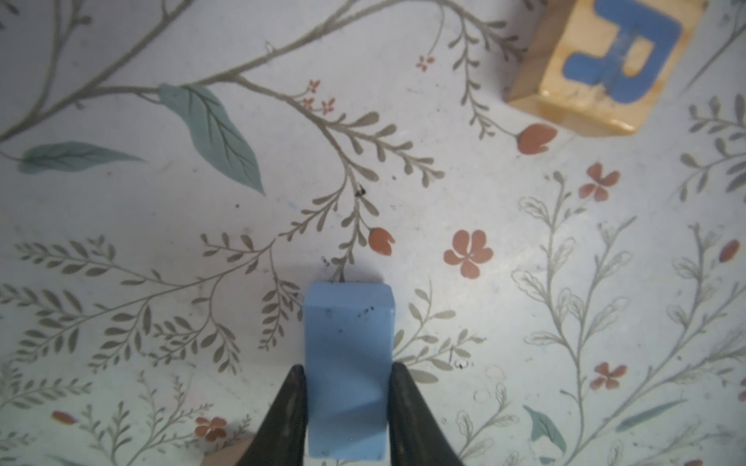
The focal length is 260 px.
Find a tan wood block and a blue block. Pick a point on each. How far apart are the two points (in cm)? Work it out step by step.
Tan wood block: pixel (573, 31), depth: about 6.3 cm
Blue block: pixel (348, 311), depth: about 8.1 cm
Gap in the image plane: about 8.8 cm
Depth gap = 8.1 - 6.3 = 1.8 cm
Distance = sqrt(gap in the image plane^2 + depth gap^2) = sqrt(8.8^2 + 1.8^2) = 9.0 cm
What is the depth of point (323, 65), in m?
0.078
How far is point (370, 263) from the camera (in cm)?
9.4
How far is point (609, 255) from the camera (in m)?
0.092
